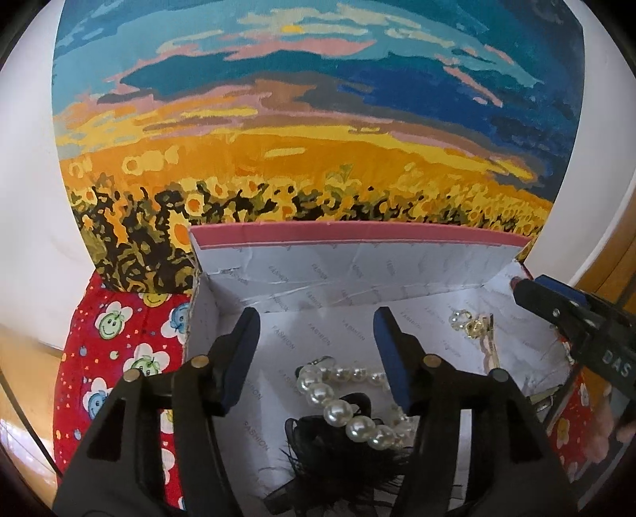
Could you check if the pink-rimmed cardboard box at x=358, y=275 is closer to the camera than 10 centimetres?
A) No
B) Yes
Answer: A)
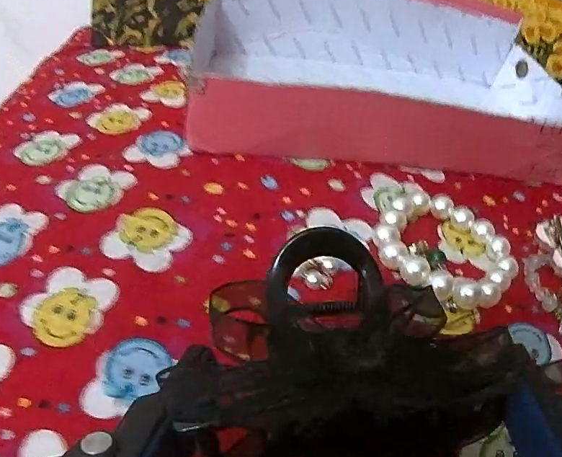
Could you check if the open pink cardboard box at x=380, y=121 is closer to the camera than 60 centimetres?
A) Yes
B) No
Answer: A)
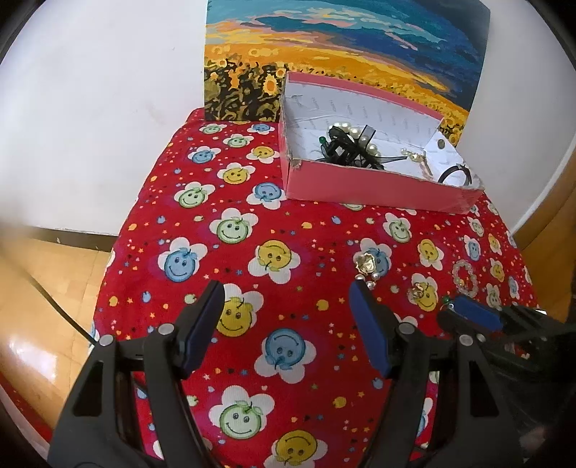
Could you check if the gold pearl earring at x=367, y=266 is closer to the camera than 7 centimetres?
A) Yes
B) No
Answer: B)
